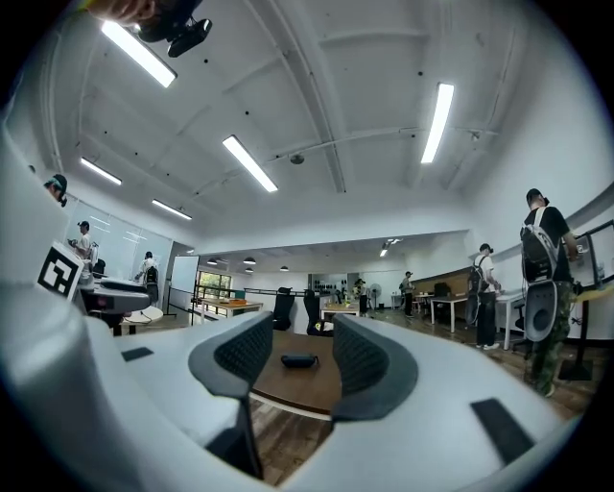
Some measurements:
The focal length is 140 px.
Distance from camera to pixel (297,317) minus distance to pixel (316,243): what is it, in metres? -0.45 m
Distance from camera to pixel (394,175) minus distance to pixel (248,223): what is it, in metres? -1.41 m
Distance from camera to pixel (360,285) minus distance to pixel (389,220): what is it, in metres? 1.97 m
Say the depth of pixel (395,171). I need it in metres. 2.64 m
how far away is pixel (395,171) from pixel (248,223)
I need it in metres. 4.06 m
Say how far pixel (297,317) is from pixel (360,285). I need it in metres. 2.86 m
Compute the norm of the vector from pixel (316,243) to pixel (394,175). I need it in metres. 2.37 m
